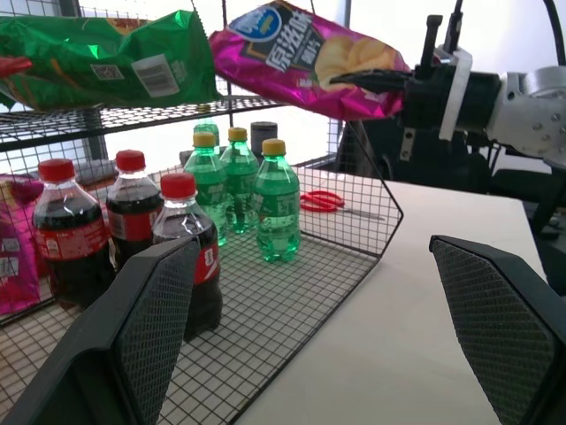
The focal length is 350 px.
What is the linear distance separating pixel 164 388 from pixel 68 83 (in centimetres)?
22.1

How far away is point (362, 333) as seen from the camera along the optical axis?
347mm

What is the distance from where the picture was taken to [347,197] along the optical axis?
0.702 metres

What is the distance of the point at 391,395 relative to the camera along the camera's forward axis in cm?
28.1

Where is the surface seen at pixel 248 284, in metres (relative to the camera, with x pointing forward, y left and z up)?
(0.417, 0.041, -0.082)

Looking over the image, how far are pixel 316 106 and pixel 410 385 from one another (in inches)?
10.20

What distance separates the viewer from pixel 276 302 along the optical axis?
387 millimetres

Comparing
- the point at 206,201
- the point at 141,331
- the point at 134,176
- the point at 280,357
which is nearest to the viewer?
the point at 141,331

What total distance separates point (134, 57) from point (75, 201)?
6.95 inches

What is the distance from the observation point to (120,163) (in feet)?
1.153

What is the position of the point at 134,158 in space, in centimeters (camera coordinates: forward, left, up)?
(35.4, 15.0, 5.9)

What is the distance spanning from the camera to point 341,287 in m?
0.416

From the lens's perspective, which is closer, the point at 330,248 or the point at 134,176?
the point at 134,176

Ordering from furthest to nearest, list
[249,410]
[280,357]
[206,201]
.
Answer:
1. [206,201]
2. [280,357]
3. [249,410]

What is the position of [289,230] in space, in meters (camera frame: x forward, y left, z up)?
(0.447, -0.009, -0.019)

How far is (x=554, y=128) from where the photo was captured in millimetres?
260

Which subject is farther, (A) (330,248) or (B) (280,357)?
(A) (330,248)

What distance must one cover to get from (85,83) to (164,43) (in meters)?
0.059

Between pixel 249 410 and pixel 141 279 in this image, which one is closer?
pixel 141 279

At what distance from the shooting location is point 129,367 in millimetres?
61

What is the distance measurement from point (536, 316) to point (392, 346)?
29.3 centimetres

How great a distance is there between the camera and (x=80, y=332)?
0.060 m

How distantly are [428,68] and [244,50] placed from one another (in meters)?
0.161
